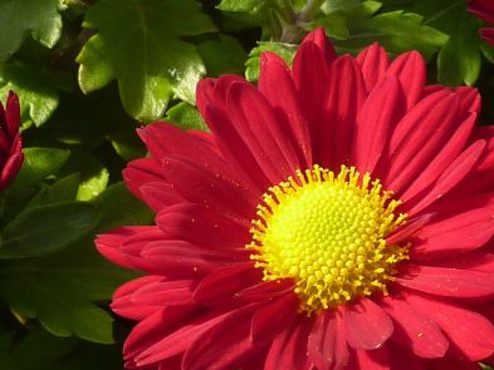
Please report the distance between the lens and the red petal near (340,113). approximately 17.6 cm
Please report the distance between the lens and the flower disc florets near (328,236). approximately 17.5 cm
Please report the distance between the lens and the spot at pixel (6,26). approximately 20.3 cm
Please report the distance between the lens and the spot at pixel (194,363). approximately 16.0 cm
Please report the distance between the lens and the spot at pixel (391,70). approximately 17.4 cm
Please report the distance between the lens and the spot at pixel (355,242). approximately 17.4 cm
